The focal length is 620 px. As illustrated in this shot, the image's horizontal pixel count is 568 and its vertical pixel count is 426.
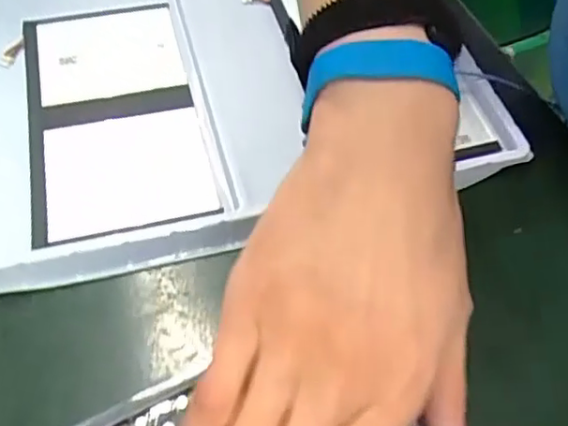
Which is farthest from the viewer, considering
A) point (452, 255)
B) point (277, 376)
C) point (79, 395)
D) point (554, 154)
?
point (554, 154)

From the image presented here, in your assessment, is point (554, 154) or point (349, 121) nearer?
point (349, 121)

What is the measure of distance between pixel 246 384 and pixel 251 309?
0.082 feet

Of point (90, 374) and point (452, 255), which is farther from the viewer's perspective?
point (90, 374)

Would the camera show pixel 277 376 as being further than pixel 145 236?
No

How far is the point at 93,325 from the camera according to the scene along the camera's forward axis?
11.22 inches

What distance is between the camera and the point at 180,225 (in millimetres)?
298

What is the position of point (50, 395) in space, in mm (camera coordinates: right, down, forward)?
(-99, 77, 268)

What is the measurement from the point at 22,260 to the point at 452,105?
19.7cm

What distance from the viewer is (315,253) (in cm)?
21.9

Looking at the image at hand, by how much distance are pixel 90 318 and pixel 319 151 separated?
13.7 centimetres

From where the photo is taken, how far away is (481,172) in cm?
33.3

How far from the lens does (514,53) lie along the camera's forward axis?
60.1 cm

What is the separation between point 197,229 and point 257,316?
91mm

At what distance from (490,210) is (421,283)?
14.2cm

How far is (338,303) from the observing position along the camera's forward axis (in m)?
0.212

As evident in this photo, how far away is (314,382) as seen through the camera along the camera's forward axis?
0.210m

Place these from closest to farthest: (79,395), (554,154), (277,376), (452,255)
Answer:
(277,376)
(452,255)
(79,395)
(554,154)

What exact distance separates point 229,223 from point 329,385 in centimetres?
11.1

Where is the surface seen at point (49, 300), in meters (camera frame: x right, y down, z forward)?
(-0.107, 0.040, 0.287)

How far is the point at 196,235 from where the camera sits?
29.8 centimetres

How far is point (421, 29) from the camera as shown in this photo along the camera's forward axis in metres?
0.235

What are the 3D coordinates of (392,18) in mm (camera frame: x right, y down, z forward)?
(43, -77, 240)
